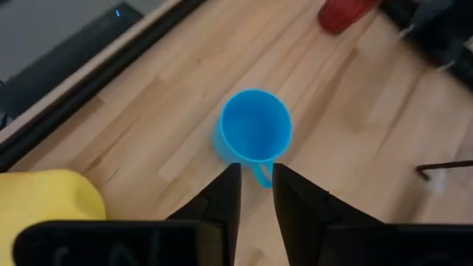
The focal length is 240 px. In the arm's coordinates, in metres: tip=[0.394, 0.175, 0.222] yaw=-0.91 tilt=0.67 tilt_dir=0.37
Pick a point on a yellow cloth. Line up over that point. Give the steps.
Yellow cloth: at (48, 195)
Where the gripper would land: (209, 196)
Gap right in the picture ~ -0.174 m
Gap up in the picture ~ -0.003 m
Picture right, in the arm's axes = (cos(yaw), sin(yaw)) = (cos(-0.91), sin(-0.91)) = (0.614, -0.790)
Picture up, in the arm's axes = (-sin(yaw), cos(yaw)) = (0.790, 0.614)
Move = gap right * picture right + gap up * picture up = -0.174 * (0.614, -0.790) + (-0.003) * (0.790, 0.614) = (-0.109, 0.136) m
Goal = tip + move = (0.394, 0.175) + (-0.109, 0.136) = (0.285, 0.311) m
Distance to move = sqrt((-0.109)**2 + 0.136**2) = 0.174 m
Lined up before the move (within 0.02 m)? 0.174 >= 0.02, so no
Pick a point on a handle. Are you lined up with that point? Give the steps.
Handle: at (264, 179)
Where the gripper would land: (209, 196)
Gap right in the picture ~ 0.076 m
Gap up in the picture ~ 0.023 m
Picture right, in the arm's axes = (cos(yaw), sin(yaw)) = (cos(-0.91), sin(-0.91)) = (0.614, -0.790)
Picture up, in the arm's axes = (-sin(yaw), cos(yaw)) = (0.790, 0.614)
Move = gap right * picture right + gap up * picture up = 0.076 * (0.614, -0.790) + 0.023 * (0.790, 0.614) = (0.065, -0.046) m
Goal = tip + move = (0.394, 0.175) + (0.065, -0.046) = (0.459, 0.129) m
Distance to move = sqrt(0.065**2 + (-0.046)**2) = 0.080 m
Lined up (within 0.02 m)? 0.080 >= 0.02, so no
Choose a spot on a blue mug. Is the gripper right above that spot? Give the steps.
Blue mug: at (252, 137)
Where the gripper would land: (209, 196)
Gap right in the picture ~ 0.058 m
Gap up in the picture ~ 0.083 m
Picture right, in the arm's axes = (cos(yaw), sin(yaw)) = (cos(-0.91), sin(-0.91)) = (0.614, -0.790)
Picture up, in the arm's axes = (-sin(yaw), cos(yaw)) = (0.790, 0.614)
Move = gap right * picture right + gap up * picture up = 0.058 * (0.614, -0.790) + 0.083 * (0.790, 0.614) = (0.101, 0.005) m
Goal = tip + move = (0.394, 0.175) + (0.101, 0.005) = (0.495, 0.180) m
Distance to move = sqrt(0.101**2 + 0.005**2) = 0.101 m
Lined up (within 0.02 m)? 0.101 >= 0.02, so no
